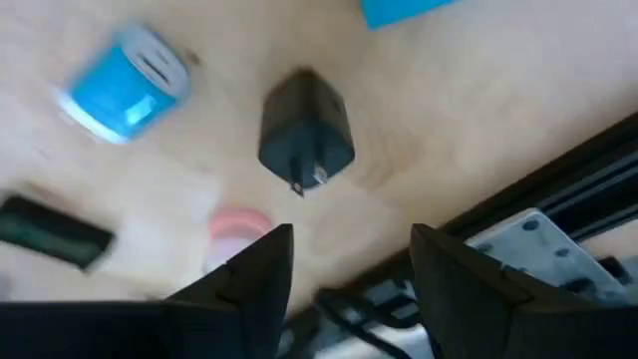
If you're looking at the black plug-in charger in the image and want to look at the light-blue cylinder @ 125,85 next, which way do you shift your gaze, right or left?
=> left
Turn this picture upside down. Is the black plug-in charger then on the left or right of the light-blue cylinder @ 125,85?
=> left
